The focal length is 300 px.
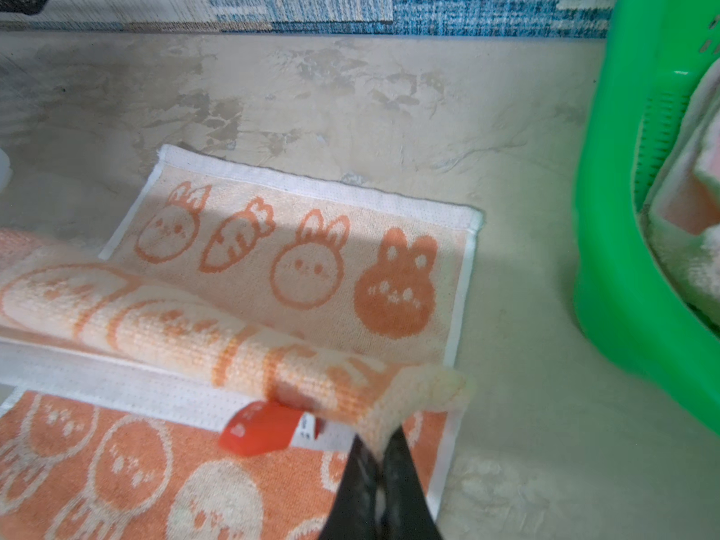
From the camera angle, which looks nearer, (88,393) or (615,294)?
(615,294)

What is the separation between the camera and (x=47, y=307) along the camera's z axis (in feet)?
0.438

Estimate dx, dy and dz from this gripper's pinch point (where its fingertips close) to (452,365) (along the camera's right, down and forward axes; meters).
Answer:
(0.047, 0.000, 0.070)

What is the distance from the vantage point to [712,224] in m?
0.119

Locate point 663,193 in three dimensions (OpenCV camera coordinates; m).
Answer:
(0.166, -0.039, 0.155)

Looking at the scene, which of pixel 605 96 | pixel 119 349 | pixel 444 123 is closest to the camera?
pixel 605 96

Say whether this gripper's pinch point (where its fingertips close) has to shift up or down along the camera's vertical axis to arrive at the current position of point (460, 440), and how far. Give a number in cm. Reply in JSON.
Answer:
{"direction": "down", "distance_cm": 3.2}

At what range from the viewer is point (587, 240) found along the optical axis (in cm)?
8.1

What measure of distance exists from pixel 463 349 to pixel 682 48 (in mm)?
230

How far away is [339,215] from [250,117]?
127 mm

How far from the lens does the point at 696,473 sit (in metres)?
0.129

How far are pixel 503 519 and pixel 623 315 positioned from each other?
11.8 cm

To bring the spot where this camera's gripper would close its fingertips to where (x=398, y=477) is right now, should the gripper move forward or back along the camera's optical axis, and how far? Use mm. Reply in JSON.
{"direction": "back", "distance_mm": 26}

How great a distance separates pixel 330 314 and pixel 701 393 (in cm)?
15.7

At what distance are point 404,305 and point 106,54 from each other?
0.410m

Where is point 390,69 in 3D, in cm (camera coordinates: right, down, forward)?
(2.6, -15.8, 25.2)

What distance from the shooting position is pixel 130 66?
32.3 centimetres

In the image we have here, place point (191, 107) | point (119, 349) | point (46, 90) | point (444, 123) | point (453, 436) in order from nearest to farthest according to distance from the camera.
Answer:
point (119, 349) < point (453, 436) < point (444, 123) < point (191, 107) < point (46, 90)

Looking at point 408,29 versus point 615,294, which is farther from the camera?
point 408,29

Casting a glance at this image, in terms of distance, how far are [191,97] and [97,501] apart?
11.36 inches

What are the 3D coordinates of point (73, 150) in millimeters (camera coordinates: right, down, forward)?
(-259, -102, 292)

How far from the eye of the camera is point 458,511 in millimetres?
143

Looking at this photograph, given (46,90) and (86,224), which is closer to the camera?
(86,224)

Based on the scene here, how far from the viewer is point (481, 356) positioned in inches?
6.44

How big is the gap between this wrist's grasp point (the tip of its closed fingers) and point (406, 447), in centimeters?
1.8

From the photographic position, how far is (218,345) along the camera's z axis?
11.2cm

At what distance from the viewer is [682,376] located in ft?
0.214
